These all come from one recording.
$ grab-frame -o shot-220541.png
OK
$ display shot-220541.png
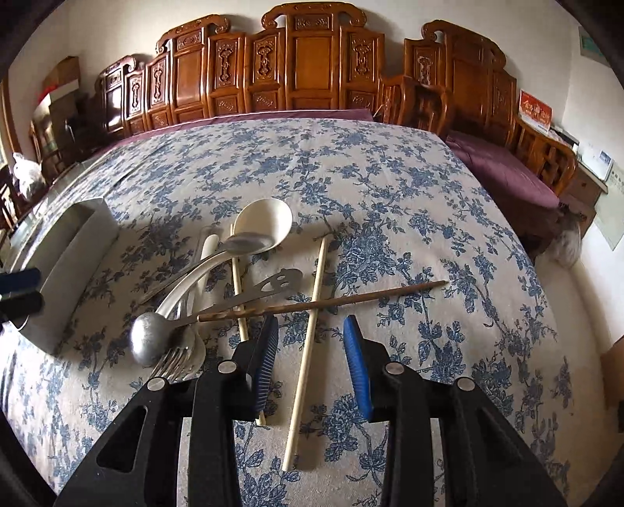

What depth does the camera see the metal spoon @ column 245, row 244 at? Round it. Somewhere near 21 centimetres.
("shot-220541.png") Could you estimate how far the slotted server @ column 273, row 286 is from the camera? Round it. Maybe 20 centimetres.
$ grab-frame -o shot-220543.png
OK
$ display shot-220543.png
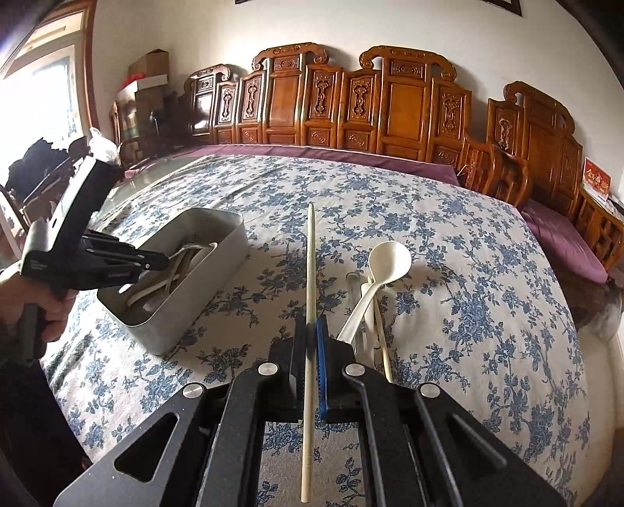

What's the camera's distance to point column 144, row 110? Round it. Roughly 130 centimetres from the viewpoint.
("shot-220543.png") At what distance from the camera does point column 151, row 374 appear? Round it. Approximately 19 centimetres.
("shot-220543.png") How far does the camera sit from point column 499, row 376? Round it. About 18 centimetres.
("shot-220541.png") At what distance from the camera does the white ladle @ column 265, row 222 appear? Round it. Somewhere near 23 centimetres.
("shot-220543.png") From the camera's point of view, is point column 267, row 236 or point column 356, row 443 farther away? Point column 267, row 236 sits farther back.
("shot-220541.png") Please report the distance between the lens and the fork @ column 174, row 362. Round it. Roughly 15 centimetres from the viewpoint.
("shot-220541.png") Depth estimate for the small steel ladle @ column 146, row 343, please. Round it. It's about 14 centimetres away.
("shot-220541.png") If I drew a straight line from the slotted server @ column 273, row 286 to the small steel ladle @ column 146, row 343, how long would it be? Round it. Approximately 11 centimetres.
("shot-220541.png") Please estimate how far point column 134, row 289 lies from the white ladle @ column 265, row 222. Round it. Roughly 15 centimetres in a straight line.
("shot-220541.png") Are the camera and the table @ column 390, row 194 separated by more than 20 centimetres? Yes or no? Yes
